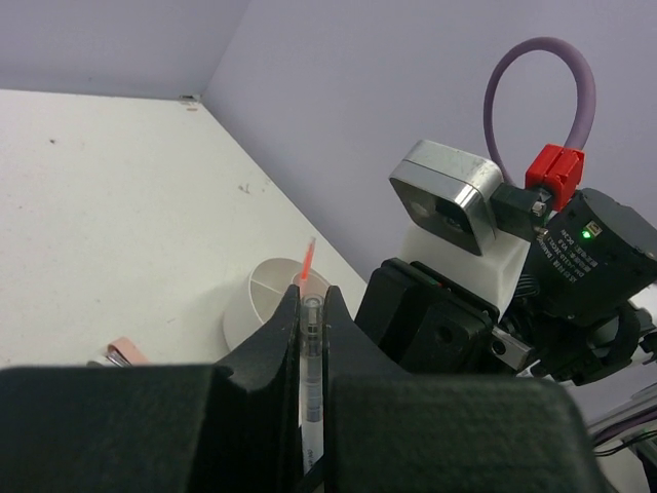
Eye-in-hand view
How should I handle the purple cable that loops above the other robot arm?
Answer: Leave its loop loose and avoid pulling or sharply bending it, so that it doesn't strain the red connector.
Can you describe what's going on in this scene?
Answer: The view looks out past dark gripper fingers toward a white tabletop against a plain pale wall. A white round container and a few small items sit on the table, and another robot arm with a silver camera reaches in from the right.
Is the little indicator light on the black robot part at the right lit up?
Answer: Yes, it is glowing green.
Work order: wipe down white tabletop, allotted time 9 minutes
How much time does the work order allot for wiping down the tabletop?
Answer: 9 minutes
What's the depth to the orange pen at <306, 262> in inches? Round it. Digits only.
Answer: 19
